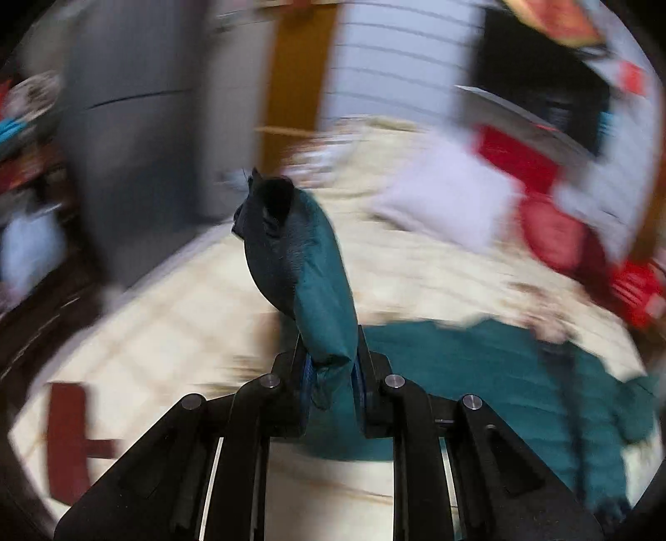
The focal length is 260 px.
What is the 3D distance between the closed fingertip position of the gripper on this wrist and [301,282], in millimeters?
53

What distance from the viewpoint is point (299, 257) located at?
91 mm

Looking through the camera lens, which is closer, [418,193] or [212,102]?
[418,193]

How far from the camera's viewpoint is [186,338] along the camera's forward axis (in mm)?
270

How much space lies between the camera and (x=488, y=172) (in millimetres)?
657

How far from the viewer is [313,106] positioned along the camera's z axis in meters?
0.933

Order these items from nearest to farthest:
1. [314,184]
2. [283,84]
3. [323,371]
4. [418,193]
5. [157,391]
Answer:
[323,371] → [157,391] → [418,193] → [314,184] → [283,84]

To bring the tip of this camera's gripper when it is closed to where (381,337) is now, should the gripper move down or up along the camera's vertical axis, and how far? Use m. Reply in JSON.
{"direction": "down", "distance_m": 0.046}

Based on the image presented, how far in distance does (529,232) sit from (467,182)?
475 millimetres

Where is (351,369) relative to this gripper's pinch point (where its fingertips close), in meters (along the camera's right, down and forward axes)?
(0.008, 0.000, -0.044)

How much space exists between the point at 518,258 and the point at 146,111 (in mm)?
1414

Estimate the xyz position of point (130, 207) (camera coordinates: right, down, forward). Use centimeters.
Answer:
(-73.5, -23.6, 71.6)

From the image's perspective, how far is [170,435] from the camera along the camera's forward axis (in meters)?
0.049

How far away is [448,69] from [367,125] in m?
0.446

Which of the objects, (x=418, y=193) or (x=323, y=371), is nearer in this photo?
(x=323, y=371)

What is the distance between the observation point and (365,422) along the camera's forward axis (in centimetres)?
6.5

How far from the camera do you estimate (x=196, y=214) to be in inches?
45.18

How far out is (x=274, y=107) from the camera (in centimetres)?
96.8

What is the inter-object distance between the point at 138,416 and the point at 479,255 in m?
0.752

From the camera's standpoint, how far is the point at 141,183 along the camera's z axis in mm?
732

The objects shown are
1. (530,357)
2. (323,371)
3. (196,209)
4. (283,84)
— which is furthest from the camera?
(196,209)

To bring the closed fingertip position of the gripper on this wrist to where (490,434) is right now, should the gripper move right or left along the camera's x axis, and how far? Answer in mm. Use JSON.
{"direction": "right", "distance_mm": 44}

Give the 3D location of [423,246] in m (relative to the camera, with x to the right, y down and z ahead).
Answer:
(0.215, -0.059, 0.560)

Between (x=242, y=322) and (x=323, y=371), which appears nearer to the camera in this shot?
(x=323, y=371)

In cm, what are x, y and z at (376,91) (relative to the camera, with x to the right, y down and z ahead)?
(18.7, -72.5, 83.8)

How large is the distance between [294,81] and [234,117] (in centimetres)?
36.1
